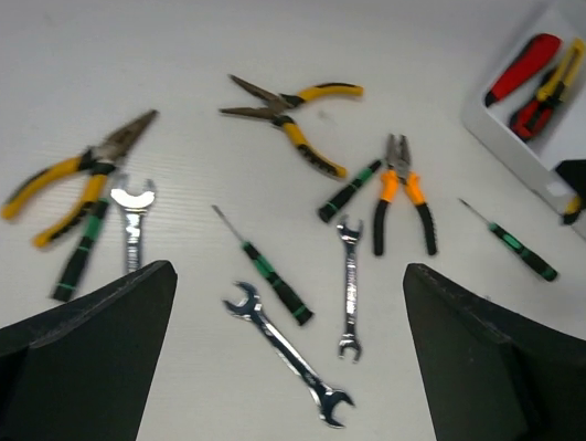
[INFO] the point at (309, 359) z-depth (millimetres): 416
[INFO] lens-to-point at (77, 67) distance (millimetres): 427
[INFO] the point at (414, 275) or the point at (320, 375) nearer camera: point at (414, 275)
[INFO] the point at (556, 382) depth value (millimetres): 60
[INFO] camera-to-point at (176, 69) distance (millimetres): 451
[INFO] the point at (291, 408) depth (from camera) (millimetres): 402
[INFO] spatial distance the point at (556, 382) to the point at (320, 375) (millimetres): 377
